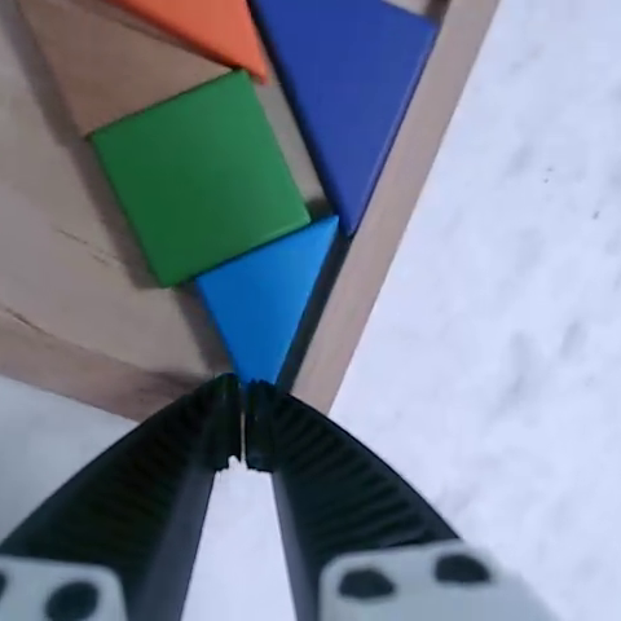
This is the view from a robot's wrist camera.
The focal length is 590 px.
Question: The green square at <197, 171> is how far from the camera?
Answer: 12.2 centimetres

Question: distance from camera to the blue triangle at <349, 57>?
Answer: 12.1 centimetres

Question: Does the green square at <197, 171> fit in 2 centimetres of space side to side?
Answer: Nope

